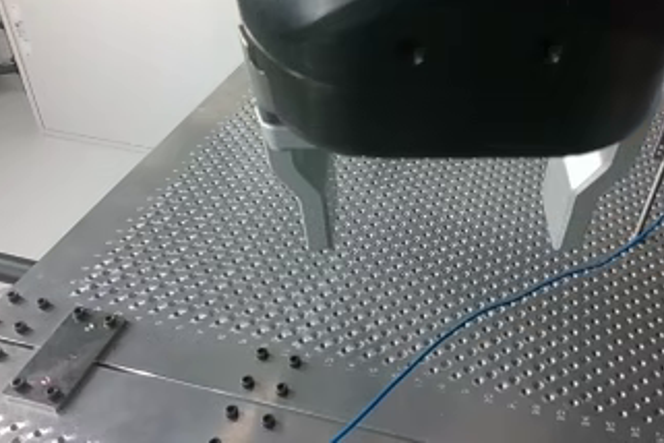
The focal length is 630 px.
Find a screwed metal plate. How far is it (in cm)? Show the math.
Pixel: (58, 361)
Edges: (31, 401), (104, 314)
Span in pixels = √((104 − 31)² + (401 − 314)²) = 114 px
True span ≈ 9.2 cm
Depth = focal length × true span ÷ span in pixels = 630 × 9.2 ÷ 114 = 50.8 cm
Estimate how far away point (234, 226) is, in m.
0.684
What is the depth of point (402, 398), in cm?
52.2
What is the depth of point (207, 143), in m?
0.810
